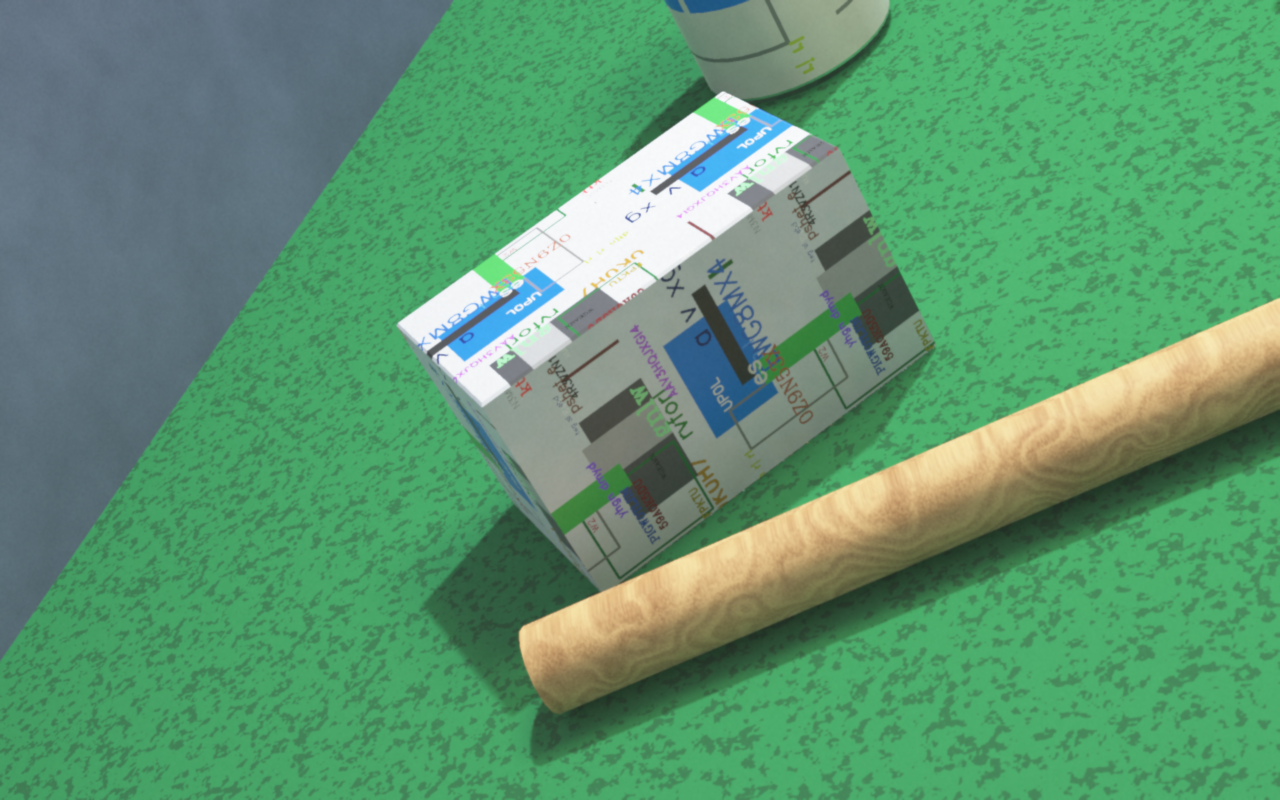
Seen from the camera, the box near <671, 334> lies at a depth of 596 mm.
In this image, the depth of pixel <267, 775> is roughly 624 mm.
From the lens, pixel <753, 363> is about 610 mm away.
